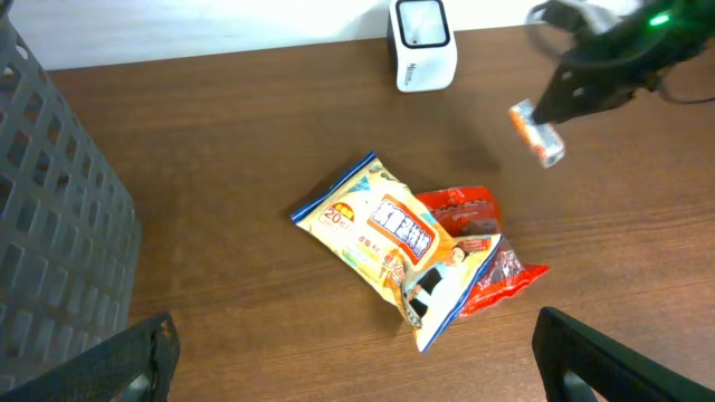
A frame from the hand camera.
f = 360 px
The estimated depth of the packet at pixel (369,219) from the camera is 0.403 m.
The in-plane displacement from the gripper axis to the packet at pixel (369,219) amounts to 0.012 m to the right and 0.123 m down.
